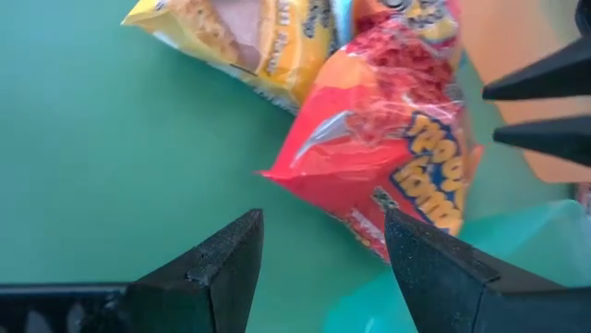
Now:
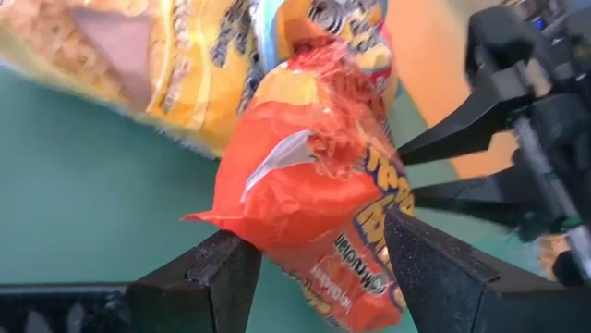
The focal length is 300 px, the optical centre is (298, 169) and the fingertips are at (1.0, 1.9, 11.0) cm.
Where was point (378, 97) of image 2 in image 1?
[442, 62]
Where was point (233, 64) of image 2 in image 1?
[318, 37]
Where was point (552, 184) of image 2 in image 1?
out of view
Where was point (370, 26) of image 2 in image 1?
[438, 0]
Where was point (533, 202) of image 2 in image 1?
out of view
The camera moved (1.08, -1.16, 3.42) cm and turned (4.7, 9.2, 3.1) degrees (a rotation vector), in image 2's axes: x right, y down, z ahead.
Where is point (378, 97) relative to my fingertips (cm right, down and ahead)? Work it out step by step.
Same point in image 1: (442, 62)
Lens distortion: small
Without the rotation = (442, 62) rotated by (-4.7, -9.2, -3.1) degrees = (379, 89)
Shift in y = 89 - 97 = -8 px, too small to triangulate
Estimated depth ≈ 14.5 cm
Right of the camera = (x - centre x) · depth / focal length = (378 - 298) · 14.5 / 300 = 3.9 cm
Down from the camera = (y - centre y) · depth / focal length = (97 - 169) · 14.5 / 300 = -3.5 cm
Offset = (right, down, depth) - fingertips = (3.9, -3.5, 14.5) - (1.0, 1.9, 11.0) = (2.9, -5.4, 3.5) cm
Is that point where the fingertips would close? no
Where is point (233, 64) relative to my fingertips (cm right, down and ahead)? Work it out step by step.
Same point in image 1: (318, 37)
Lens distortion: small
Without the rotation = (318, 37) rotated by (-4.7, -9.2, -3.1) degrees = (264, 65)
Shift in x = 264 - 233 = 31 px
Pixels from centre = 264 - 298 = -34 px
Depth = (focal length · move right - pixels from centre · move ahead) / shift = (300 · 1.08 - (-34) · 3.42) / 31 = (324 - (-116.28)) / 31 = 440.28 / 31 = 14.2 cm
Right of the camera = (x - centre x) · depth / focal length = (233 - 298) · 14.2 / 300 = -3.1 cm
Down from the camera = (y - centre y) · depth / focal length = (64 - 169) · 14.2 / 300 = -5.0 cm
Offset = (right, down, depth) - fingertips = (-3.1, -5.0, 14.2) - (1.0, 1.9, 11.0) = (-4.1, -6.9, 3.2) cm
Is that point where the fingertips would close? no
